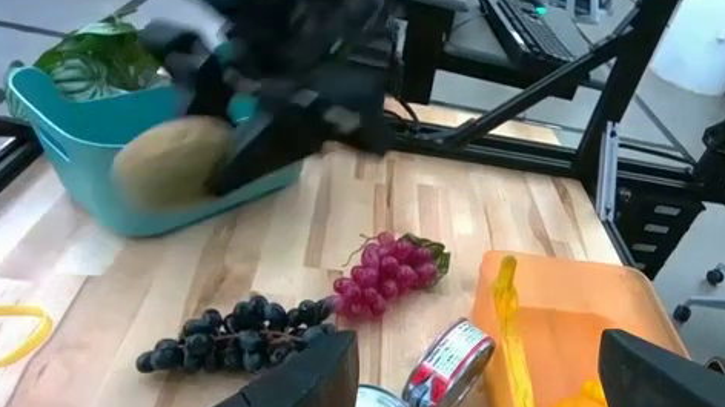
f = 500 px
1. In the tool frame, where vertically is the silver can at (449, 370) compared with the gripper's line of pointing? Report lengths in centimeters.
down: 15.1
2. The banana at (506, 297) within 50 centimeters of the fingers' ends? Answer yes or no.
yes
3. To grab the kiwi, do I steer left or right?
left
